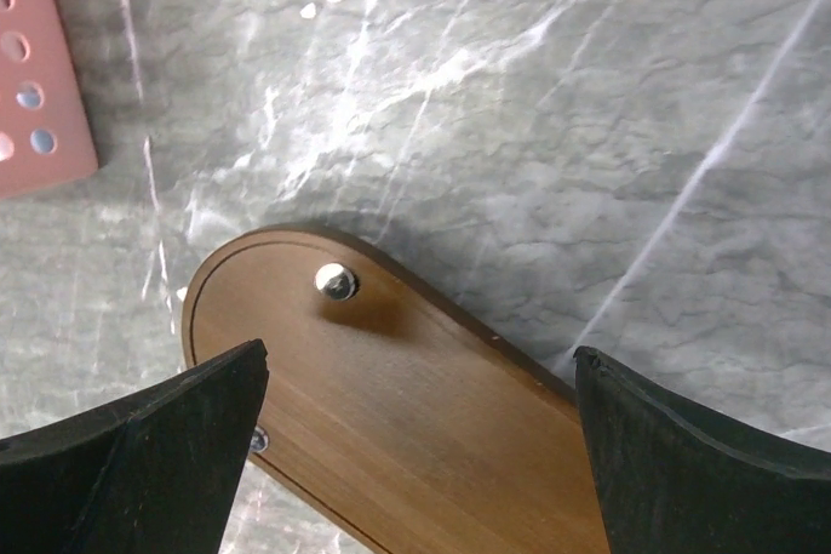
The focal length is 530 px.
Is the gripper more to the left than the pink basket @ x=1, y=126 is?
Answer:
no
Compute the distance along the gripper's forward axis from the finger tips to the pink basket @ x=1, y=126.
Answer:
6 cm.
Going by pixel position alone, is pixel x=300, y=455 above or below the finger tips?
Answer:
Below.
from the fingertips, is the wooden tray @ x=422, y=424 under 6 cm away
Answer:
yes
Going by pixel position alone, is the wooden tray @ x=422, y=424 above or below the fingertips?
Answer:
Below.
